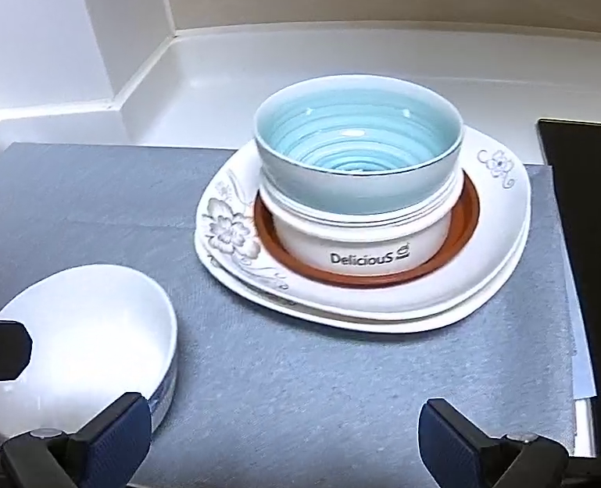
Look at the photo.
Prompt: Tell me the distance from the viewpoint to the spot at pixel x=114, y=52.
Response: Close to 47.6 centimeters.

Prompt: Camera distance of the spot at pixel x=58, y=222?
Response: The depth is 43.8 centimeters.

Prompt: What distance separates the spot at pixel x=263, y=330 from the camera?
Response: Approximately 34.1 centimeters.

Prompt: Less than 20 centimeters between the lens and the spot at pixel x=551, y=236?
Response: no

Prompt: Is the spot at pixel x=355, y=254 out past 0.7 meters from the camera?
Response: no

